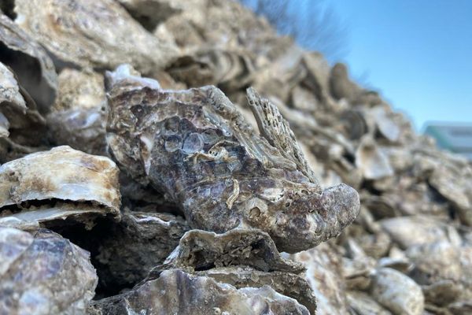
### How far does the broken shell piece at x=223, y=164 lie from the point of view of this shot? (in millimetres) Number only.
277

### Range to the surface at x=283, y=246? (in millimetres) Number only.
276

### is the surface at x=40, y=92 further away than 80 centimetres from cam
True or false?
False.

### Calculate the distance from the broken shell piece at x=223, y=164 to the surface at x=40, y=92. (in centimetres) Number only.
12

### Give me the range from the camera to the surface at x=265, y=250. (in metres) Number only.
0.26

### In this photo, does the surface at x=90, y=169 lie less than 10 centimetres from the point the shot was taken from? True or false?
False.

